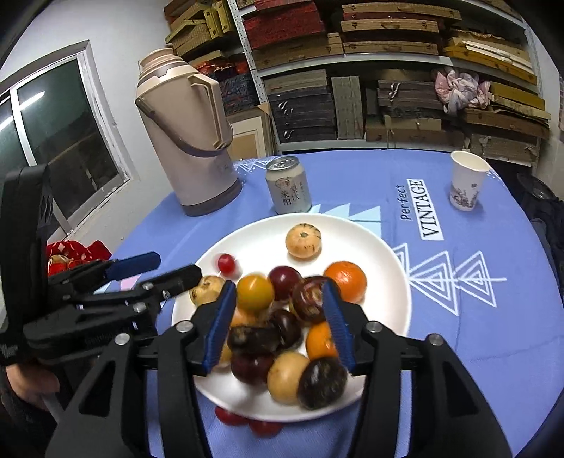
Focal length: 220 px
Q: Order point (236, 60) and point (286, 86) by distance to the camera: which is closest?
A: Point (286, 86)
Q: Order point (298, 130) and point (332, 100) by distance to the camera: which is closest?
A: Point (332, 100)
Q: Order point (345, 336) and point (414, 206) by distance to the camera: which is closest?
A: Point (345, 336)
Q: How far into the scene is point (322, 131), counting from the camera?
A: 121.6 cm
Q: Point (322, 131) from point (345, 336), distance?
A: 133.9 cm
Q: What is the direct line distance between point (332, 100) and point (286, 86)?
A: 29.1 cm
